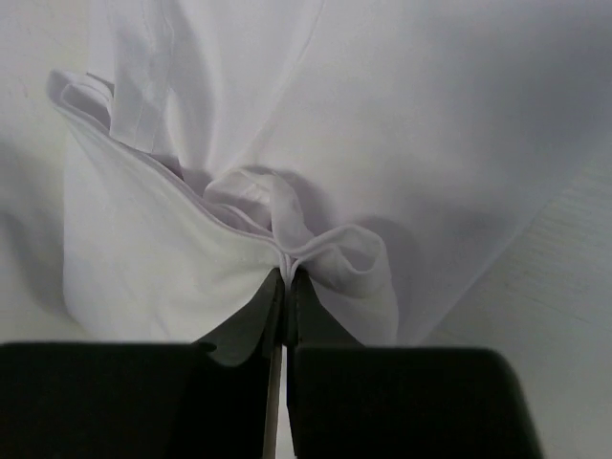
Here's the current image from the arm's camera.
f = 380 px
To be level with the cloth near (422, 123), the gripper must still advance 24 mm.
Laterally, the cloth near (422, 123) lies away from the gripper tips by 44 mm to the right.
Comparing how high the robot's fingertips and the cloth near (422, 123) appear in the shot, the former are lower.
